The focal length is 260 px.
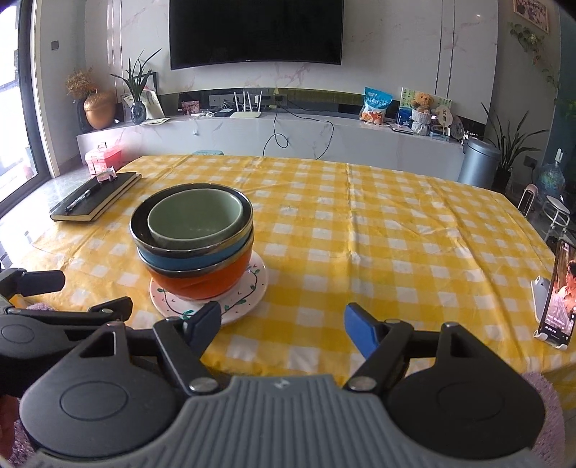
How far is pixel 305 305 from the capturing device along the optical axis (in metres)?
0.306

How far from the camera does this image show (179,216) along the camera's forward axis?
0.276 meters

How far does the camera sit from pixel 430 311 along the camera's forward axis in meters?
0.294

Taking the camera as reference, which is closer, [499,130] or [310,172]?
[310,172]

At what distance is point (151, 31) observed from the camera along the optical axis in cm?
138.7

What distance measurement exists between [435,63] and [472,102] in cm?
39.1

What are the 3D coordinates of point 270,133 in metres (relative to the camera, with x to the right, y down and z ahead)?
(-0.080, -0.685, 1.596)

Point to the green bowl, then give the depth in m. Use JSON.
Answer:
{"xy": [194, 216], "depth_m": 0.284}

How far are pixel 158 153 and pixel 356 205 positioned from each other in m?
1.759

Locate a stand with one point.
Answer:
[540,295]

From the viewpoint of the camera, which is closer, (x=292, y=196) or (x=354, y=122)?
(x=292, y=196)

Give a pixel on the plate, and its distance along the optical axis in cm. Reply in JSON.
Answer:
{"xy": [248, 295], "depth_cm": 29.8}

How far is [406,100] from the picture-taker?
4.936 feet

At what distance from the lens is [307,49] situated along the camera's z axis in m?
1.366

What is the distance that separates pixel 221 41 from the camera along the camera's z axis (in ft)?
4.561

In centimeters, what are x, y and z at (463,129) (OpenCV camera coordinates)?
(128.6, -81.1, 149.1)

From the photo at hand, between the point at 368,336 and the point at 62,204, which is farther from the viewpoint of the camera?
the point at 62,204

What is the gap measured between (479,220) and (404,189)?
0.193m

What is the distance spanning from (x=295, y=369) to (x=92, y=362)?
21.6cm

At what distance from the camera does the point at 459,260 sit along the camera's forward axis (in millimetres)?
371
